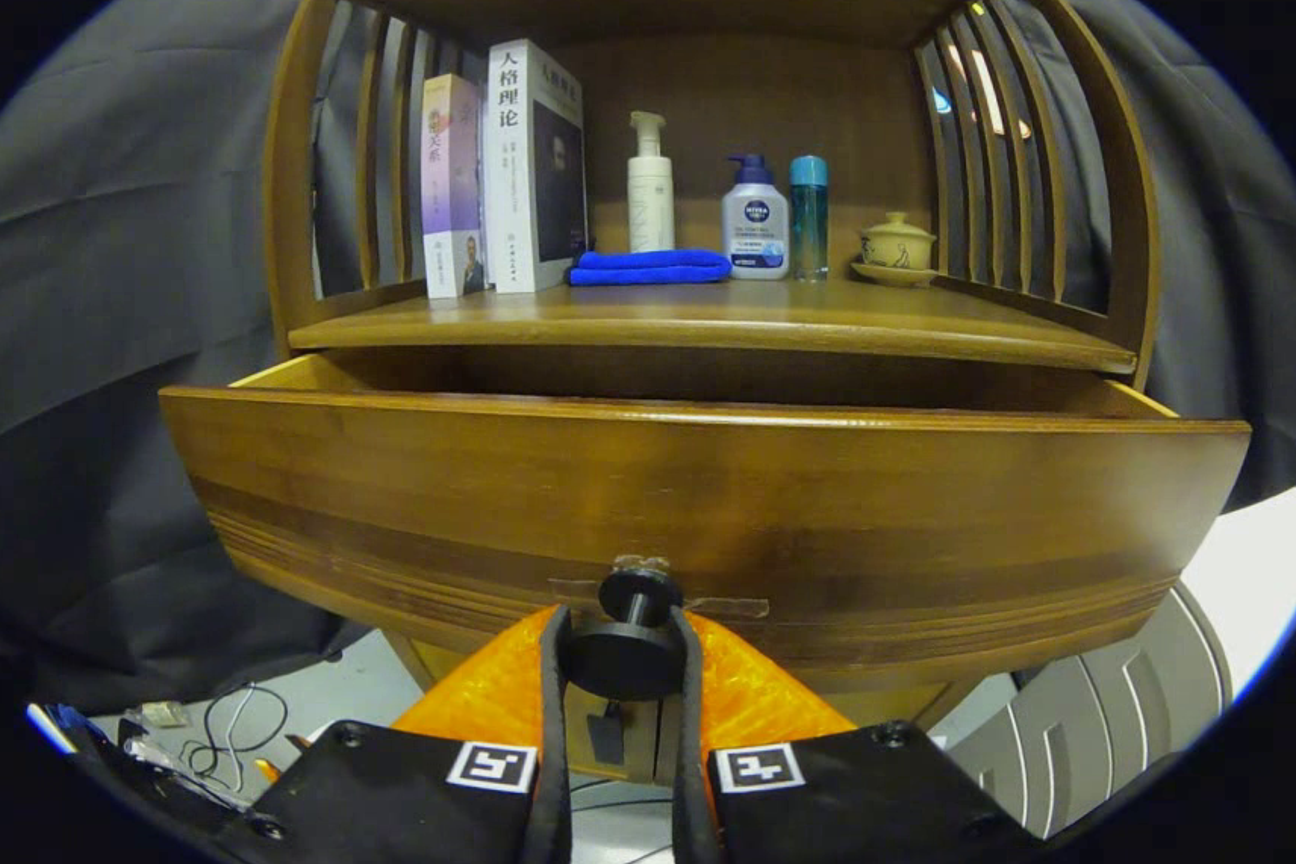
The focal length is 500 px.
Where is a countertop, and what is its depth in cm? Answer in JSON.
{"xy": [710, 318], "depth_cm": 23.4}
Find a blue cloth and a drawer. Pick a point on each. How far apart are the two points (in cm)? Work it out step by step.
Blue cloth: at (650, 267), depth ≈ 39.1 cm
Drawer: at (710, 507), depth ≈ 13.4 cm
Gap in the image plane ≈ 17.3 cm
Depth gap = 39.1 - 13.4 = 25.7 cm
Straight-line distance = √(gap in the image plane² + depth gap²) = √(17.3² + 25.7²) = 31.0 cm
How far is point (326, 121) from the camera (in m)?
0.636
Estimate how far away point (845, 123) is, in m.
0.425
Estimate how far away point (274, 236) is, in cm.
25.0
